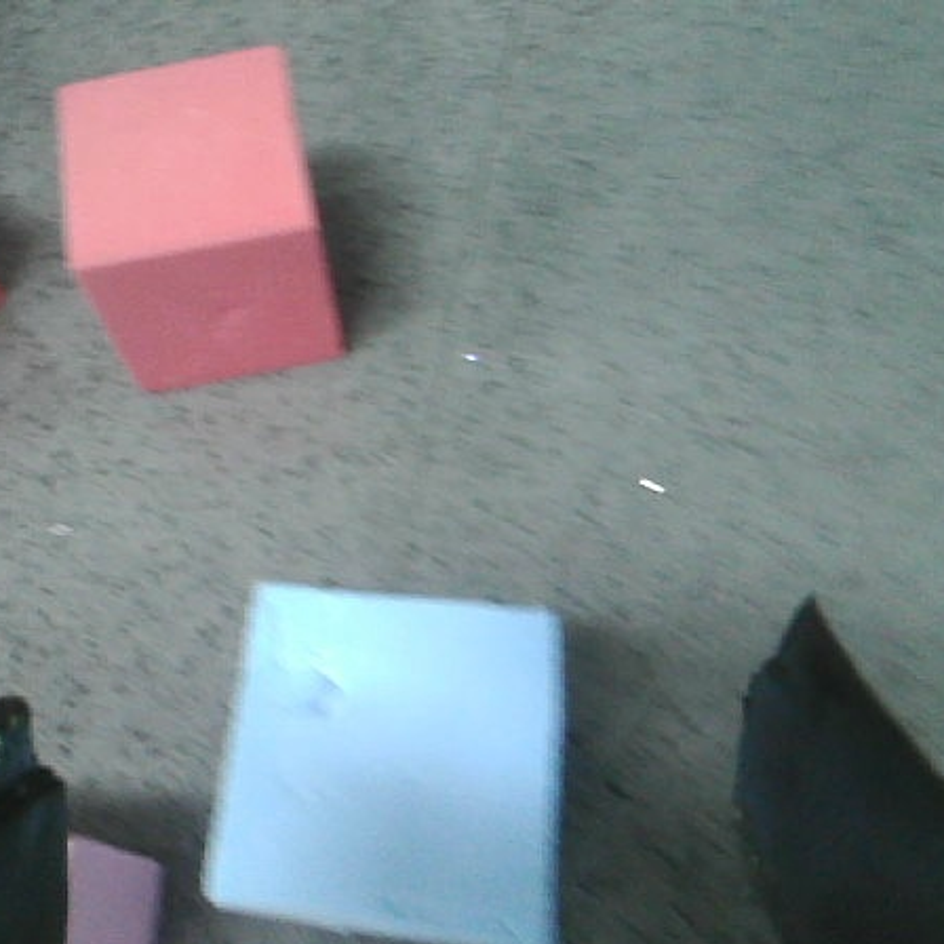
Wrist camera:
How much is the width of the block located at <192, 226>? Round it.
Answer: 6 cm
